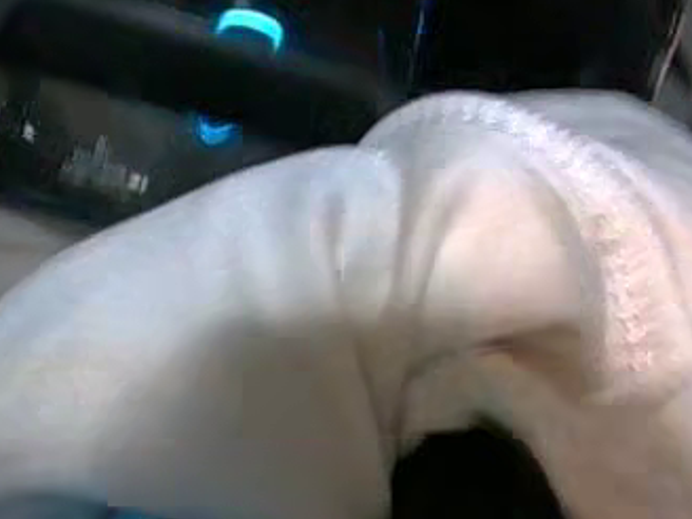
Kindly provide the distance between the white cloth at pixel (199, 378) and the spot at pixel (674, 266). In inches, please. Round it. Write 'NOT_FOUND' for anything that's not in the picture.
2 inches

Looking at this photo, what's the depth of the spot at pixel (503, 319) (inches)? Round it.
3 inches

what is distance of the spot at pixel (488, 163) to the camera
In inches, please. Round it.
3 inches

